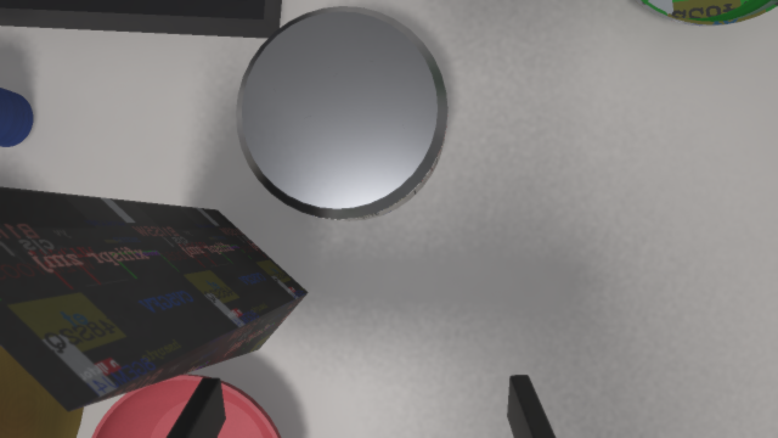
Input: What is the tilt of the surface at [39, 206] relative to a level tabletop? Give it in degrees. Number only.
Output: 90
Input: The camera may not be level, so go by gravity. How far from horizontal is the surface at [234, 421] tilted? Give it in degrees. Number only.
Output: 0
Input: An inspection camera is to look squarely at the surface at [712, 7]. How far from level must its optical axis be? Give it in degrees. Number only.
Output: 90
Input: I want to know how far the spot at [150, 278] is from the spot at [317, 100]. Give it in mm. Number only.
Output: 94
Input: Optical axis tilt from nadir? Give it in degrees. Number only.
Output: 5
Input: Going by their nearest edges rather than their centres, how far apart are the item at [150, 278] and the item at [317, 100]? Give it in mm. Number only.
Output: 27
